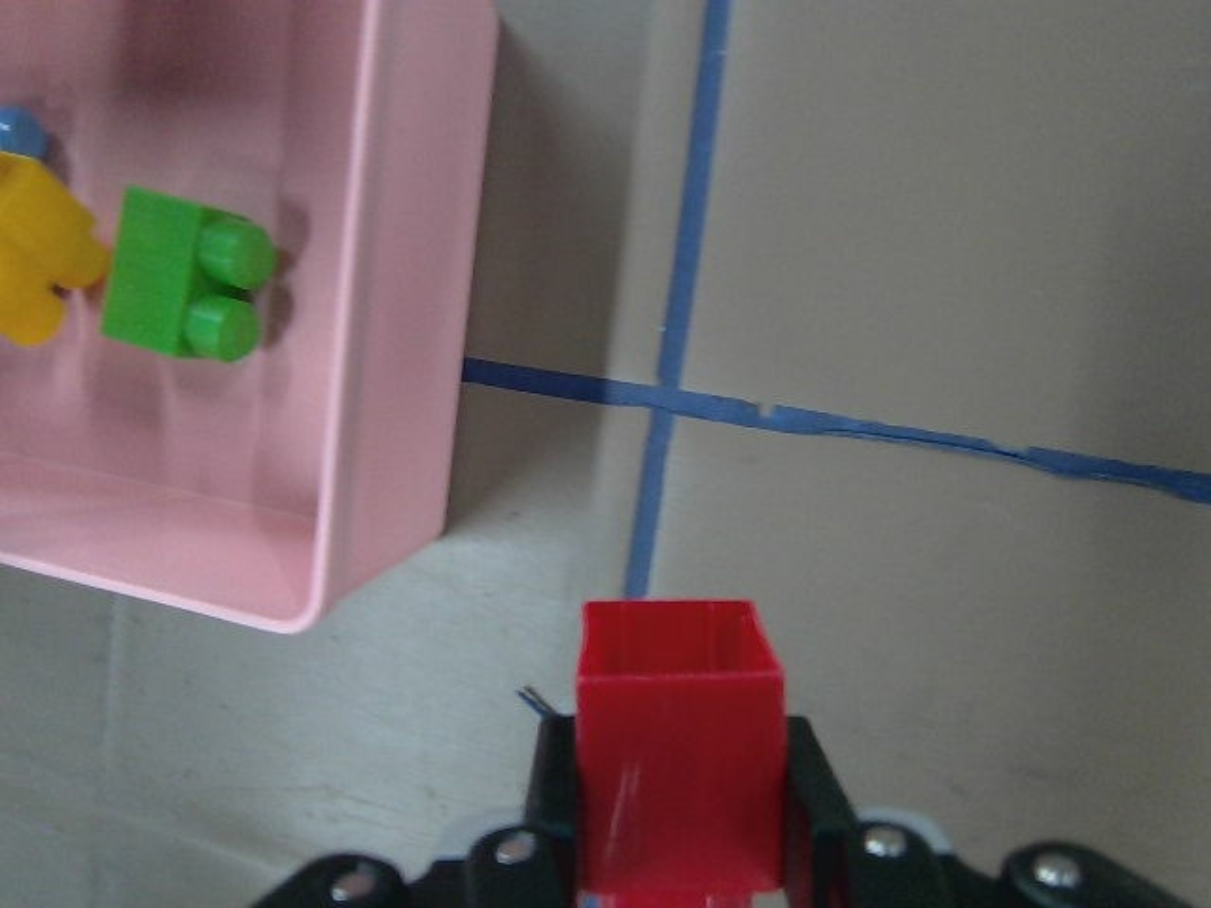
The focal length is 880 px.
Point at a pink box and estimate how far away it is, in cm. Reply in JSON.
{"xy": [246, 490], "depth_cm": 39.3}
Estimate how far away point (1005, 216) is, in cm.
30.5
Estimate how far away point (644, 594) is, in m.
0.351
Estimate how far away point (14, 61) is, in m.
0.407
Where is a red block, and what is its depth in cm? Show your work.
Pixel: (678, 680)
Edges: (578, 754), (784, 754)
Size in pixels = 784 - 578 = 206 px
Physical size ≈ 3.1 cm
Depth = focal length × physical size / size in pixels = 880 × 3.1 / 206 = 13.2 cm
